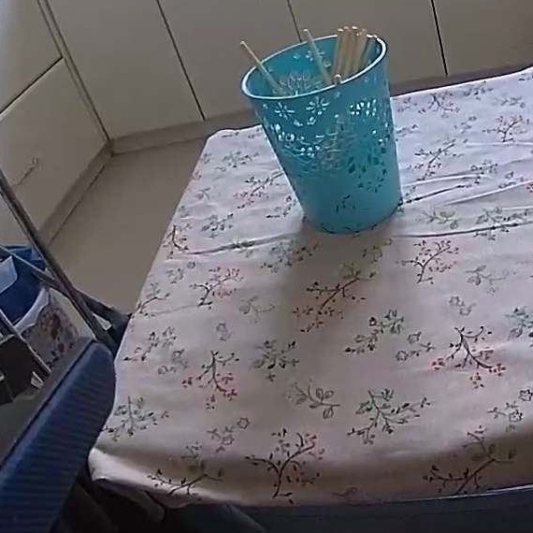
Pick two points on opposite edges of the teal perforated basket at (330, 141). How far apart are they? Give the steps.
Actual size ≈ 17.3 cm
Edge pixels: (314, 64), (331, 232)
Size in pixels = √((331 − 314)² + (232 − 64)²) = 169 px
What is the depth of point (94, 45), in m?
1.64
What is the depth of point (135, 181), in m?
1.71
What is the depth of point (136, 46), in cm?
162.8
